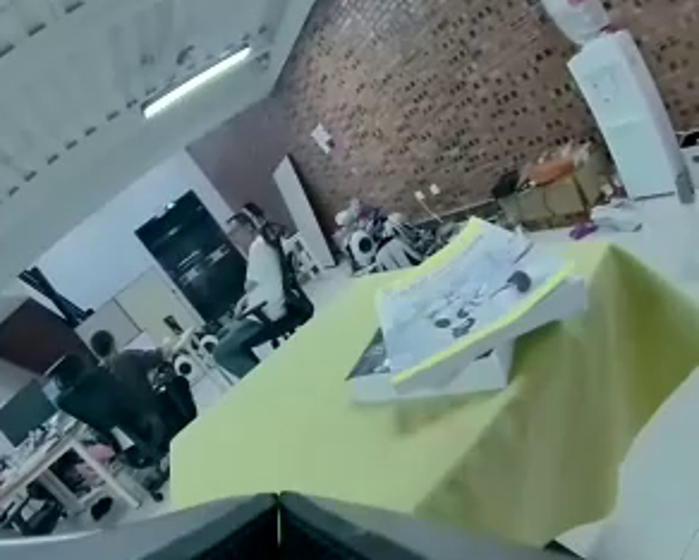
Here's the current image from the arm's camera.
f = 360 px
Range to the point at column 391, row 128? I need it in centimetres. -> Looks like 345.4 centimetres.
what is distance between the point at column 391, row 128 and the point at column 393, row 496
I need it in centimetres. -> roughly 359.6 centimetres
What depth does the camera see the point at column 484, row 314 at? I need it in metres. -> Maybe 0.338 metres.
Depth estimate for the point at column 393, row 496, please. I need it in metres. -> Depth: 0.273 metres.
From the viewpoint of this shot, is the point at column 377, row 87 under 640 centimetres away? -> Yes
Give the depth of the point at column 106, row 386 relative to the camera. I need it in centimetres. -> Maybe 176.6 centimetres.
